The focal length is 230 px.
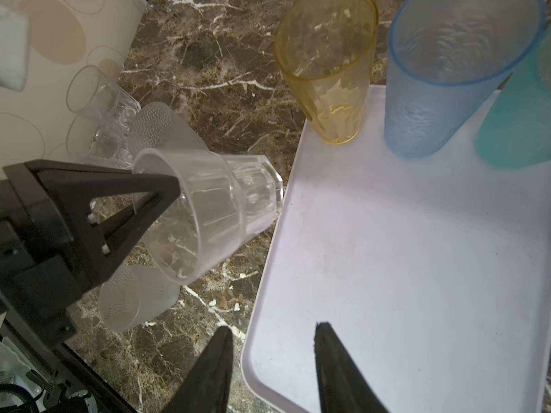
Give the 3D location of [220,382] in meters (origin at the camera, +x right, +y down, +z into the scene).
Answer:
(-0.018, 0.053, 0.075)

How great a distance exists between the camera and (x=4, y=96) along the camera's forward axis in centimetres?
41.6

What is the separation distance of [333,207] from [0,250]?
273 millimetres

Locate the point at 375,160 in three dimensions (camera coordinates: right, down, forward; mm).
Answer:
(123, -53, 287)

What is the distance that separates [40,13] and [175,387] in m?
0.660

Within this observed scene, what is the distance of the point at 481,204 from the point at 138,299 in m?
0.394

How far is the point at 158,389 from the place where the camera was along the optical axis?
13.13 inches

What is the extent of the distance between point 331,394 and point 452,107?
0.605ft

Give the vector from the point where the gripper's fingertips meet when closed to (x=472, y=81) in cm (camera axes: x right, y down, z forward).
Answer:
(12.1, -12.1, 4.6)

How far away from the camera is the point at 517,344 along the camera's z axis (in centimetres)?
21.3

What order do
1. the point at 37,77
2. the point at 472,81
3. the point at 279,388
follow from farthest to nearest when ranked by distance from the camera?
1. the point at 37,77
2. the point at 279,388
3. the point at 472,81

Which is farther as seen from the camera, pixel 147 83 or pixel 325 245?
pixel 147 83

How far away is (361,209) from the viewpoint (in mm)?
282

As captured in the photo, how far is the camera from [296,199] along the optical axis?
312 mm

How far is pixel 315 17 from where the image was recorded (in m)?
0.202

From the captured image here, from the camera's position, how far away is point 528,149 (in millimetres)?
191

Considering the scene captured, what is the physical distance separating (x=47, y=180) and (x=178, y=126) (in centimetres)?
19.9

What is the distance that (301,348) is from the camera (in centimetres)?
27.5

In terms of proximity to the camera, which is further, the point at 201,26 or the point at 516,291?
the point at 201,26

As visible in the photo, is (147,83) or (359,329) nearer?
(359,329)

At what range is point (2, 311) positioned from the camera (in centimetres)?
11.1

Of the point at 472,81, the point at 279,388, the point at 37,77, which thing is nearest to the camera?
the point at 472,81

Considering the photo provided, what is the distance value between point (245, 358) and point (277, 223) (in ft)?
0.531

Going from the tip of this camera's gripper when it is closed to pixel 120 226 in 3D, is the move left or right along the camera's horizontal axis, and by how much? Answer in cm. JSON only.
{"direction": "left", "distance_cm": 10.8}

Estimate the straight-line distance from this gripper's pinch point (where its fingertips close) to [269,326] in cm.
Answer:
21.7

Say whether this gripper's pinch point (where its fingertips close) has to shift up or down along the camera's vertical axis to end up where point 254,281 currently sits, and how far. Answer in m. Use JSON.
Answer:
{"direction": "down", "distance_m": 0.045}

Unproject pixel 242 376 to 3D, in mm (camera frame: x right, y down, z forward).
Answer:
(-42, 201, 295)
